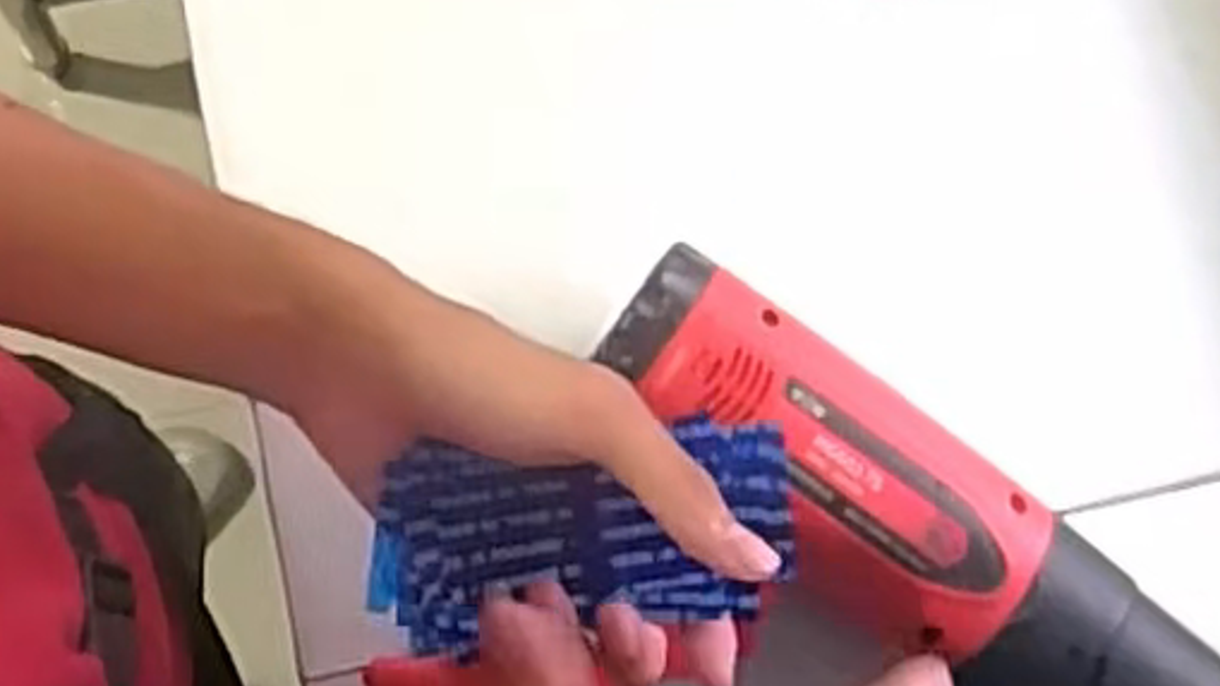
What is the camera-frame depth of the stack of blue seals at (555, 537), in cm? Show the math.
Edge pixels: (369, 558), (794, 521)
True span across the line of sight ≈ 12.3 cm
Span in the image = √((794 - 369)² + (558 - 521)²) = 427 px
Focal length ≈ 1500 px
Depth = focal length × true span / span in the image = 1500 × 12.3 / 427 = 43.2 cm
